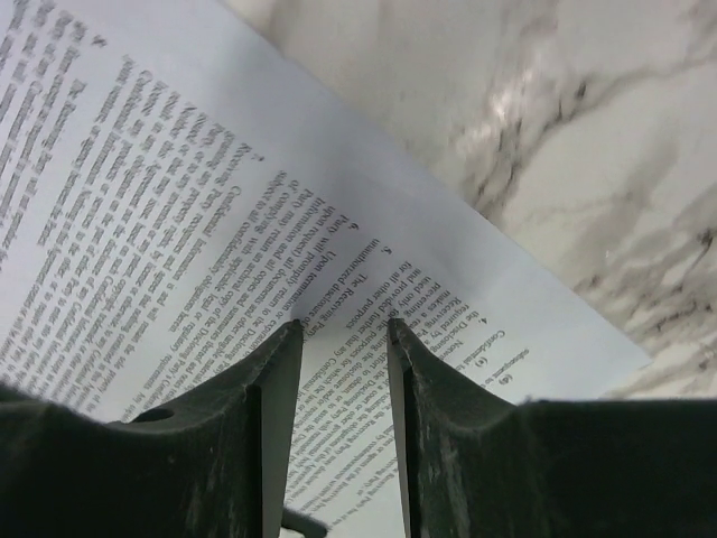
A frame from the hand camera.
What distance is pixel (260, 58) from the camera at? Use centimetres. Digits only.
11.2
How far does the camera sit from pixel (309, 293)? Use centimetres. Digits only.
14.4
In this image, is pixel (58, 314) over 27 cm away from the camera? Answer yes or no.
no
which one closer to camera, pixel (387, 61) or pixel (392, 306)?
pixel (387, 61)
How far is pixel (392, 306) located from pixel (260, 58)? Use centimetres. Digits only.
8.4
What's the z-distance of pixel (98, 129) from the camera? Use centimetres. Digits only.
11.9
How far into the scene is pixel (350, 28), counting from the camera? Use centimetres. Digits only.
11.0
Distance between pixel (58, 314) and pixel (350, 28) please
Use centimetres. Digits only.
13.0
